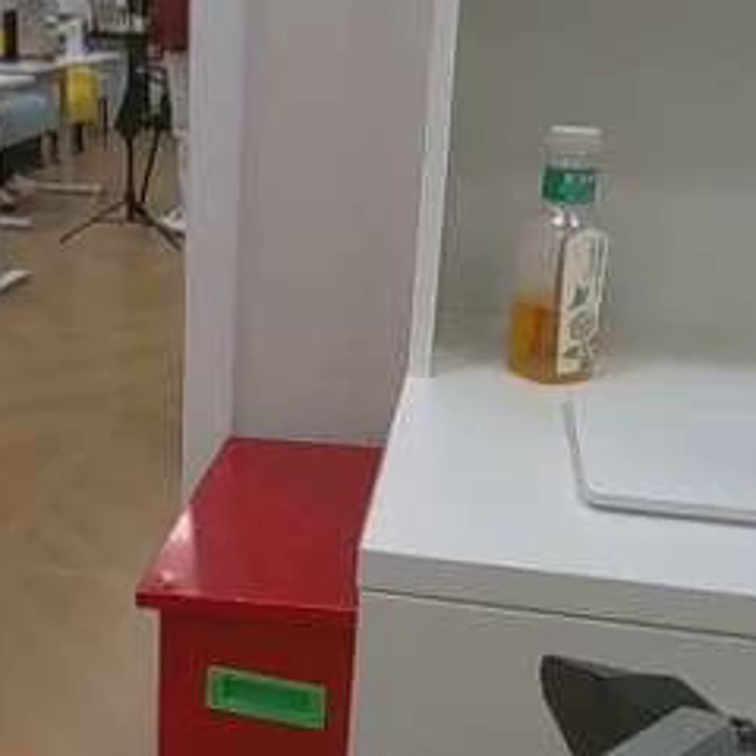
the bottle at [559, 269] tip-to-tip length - 202 millimetres
